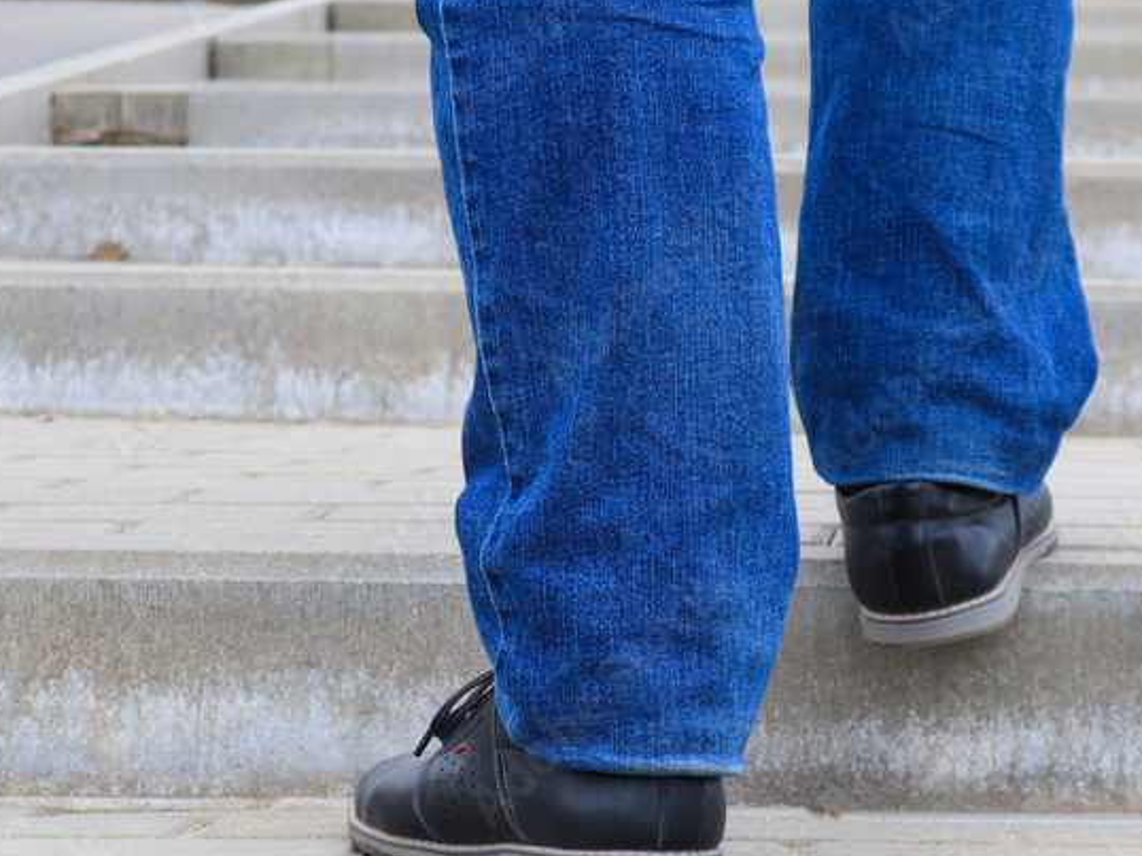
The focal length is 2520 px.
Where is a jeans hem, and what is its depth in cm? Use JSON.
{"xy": [620, 759], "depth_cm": 127.8}
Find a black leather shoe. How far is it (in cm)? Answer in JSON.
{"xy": [538, 814], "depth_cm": 129.9}
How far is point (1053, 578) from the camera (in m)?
1.548
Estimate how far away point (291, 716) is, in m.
1.533
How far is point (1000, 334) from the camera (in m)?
1.447
